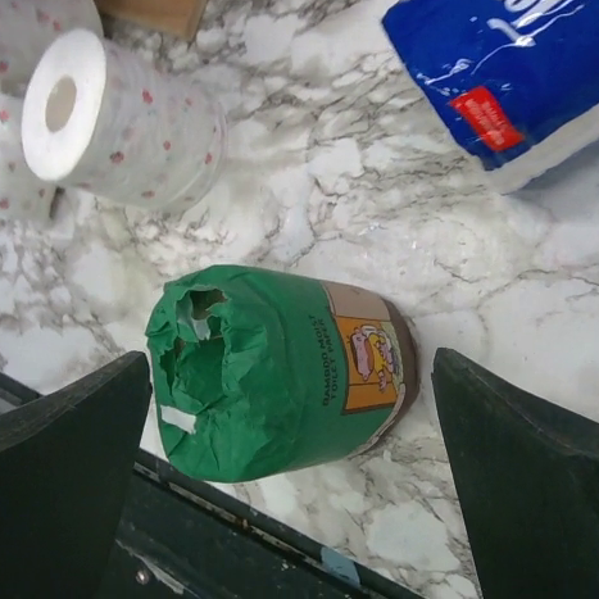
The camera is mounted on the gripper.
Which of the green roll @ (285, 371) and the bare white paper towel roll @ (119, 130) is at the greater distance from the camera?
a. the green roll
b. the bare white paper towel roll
b
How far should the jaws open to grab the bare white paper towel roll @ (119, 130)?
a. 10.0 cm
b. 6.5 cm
a
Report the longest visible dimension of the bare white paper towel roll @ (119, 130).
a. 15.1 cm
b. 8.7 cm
a
